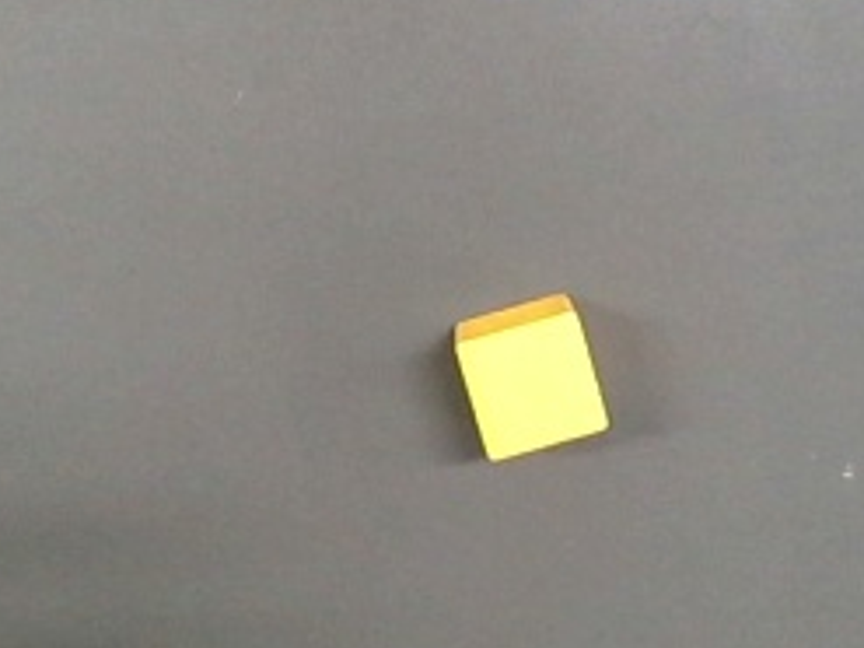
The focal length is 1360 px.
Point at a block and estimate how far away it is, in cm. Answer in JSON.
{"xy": [526, 380], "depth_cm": 54.1}
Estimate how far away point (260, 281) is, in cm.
58.9
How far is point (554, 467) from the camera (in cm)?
59.7
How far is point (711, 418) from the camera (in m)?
0.592
